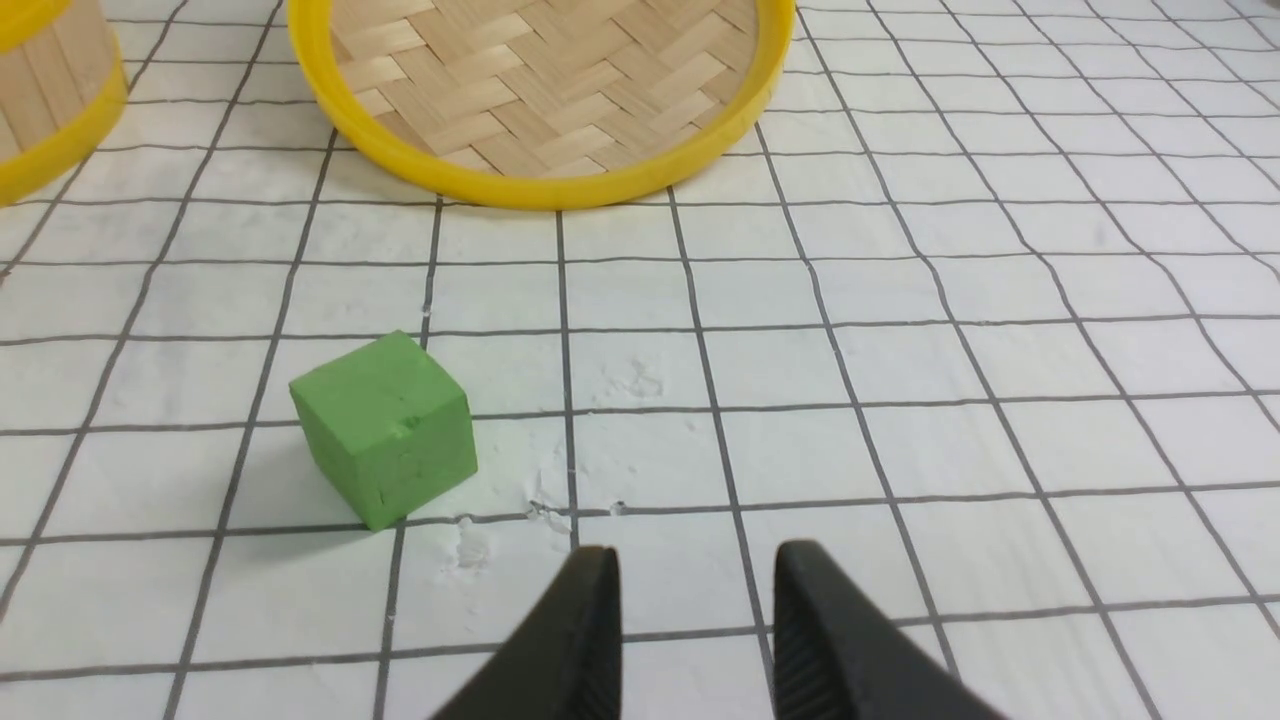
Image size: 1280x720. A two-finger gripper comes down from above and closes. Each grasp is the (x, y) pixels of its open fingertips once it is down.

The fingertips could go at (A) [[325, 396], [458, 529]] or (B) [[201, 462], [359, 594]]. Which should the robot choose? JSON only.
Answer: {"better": "A", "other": "slips"}

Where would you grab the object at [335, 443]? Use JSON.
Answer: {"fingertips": [[298, 508], [478, 408]]}

